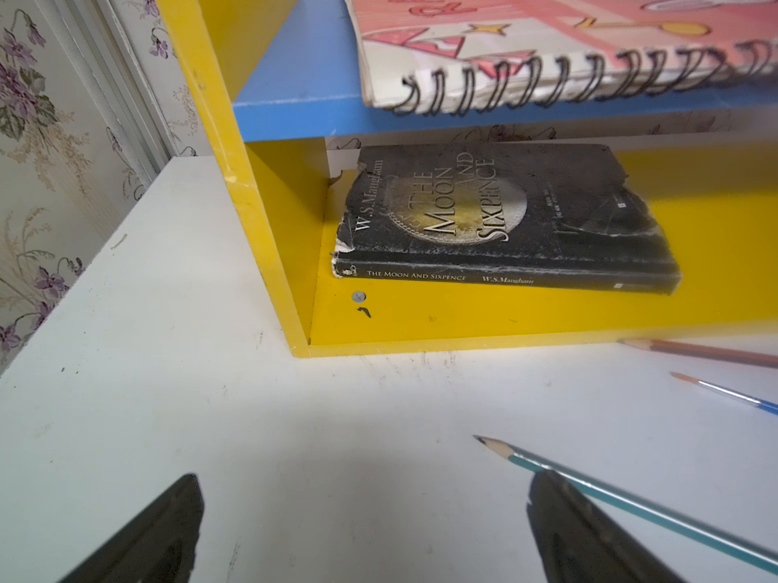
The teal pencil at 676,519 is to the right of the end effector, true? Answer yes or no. yes
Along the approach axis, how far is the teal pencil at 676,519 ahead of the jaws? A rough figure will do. 3 centimetres
